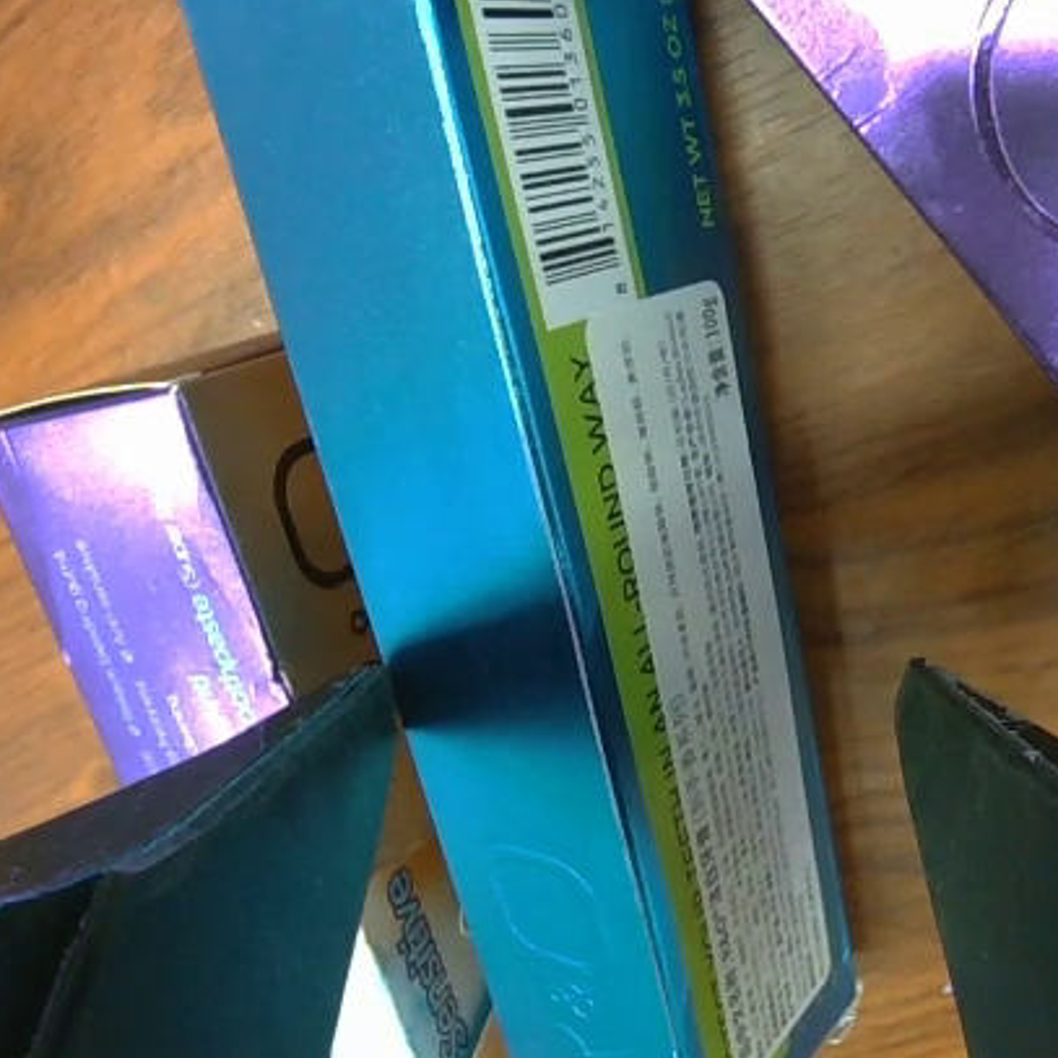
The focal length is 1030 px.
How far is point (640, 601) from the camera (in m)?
0.129
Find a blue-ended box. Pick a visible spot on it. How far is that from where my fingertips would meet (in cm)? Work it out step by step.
Where the fingertips would meet: pixel (645, 688), depth ≈ 14.9 cm
Blue-ended box: pixel (464, 120), depth ≈ 10.5 cm
Ahead = object depth - fingertip depth = 10.5 - 14.9 = -4.4 cm
Right of the fingertips ≈ -1.8 cm
Down from the fingertips ≈ -6.4 cm
Total distance = sqrt(ahead^2 + right^2 + down^2) = sqrt((-4.4)^2 + (-1.8)^2 + (-6.4)^2) = 8.0 cm
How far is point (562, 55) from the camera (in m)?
0.116
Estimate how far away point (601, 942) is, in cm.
14.2
